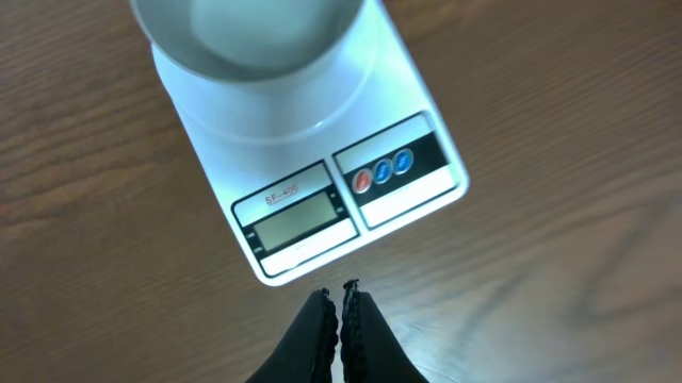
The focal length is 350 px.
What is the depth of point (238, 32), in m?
0.21
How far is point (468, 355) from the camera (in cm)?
23.5
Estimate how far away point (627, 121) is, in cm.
24.3
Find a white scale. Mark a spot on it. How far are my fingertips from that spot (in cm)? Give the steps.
Where the fingertips would meet: at (340, 314), depth ≈ 9.5 cm
White scale: at (333, 165), depth ≈ 22.4 cm
Ahead = object depth − fingertip depth = 22.4 − 9.5 = 12.9 cm
Right of the fingertips ≈ -0.6 cm
Down from the fingertips ≈ -5.1 cm
Straight-line distance = √(ahead² + right² + down²) = √(12.9² + (-0.6)² + (-5.1)²) = 13.9 cm
